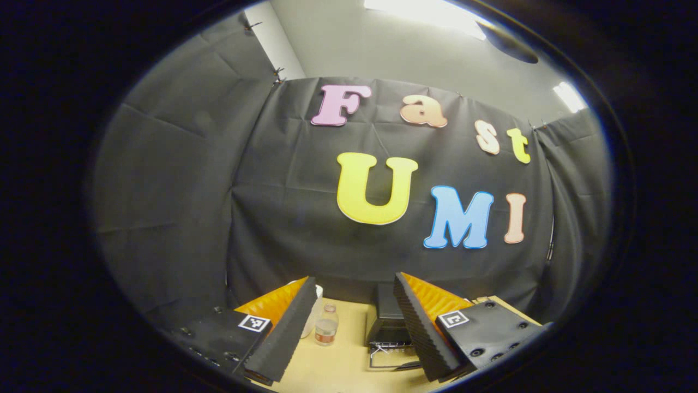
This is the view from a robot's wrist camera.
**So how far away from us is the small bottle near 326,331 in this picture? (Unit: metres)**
0.352 m

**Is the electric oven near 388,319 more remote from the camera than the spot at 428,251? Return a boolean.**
false

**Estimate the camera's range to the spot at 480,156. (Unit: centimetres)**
69.8 cm

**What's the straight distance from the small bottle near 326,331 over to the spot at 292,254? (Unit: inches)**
17.6 in

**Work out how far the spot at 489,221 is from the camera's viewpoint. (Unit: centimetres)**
64.9 cm

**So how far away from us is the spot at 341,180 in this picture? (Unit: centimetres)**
74.0 cm

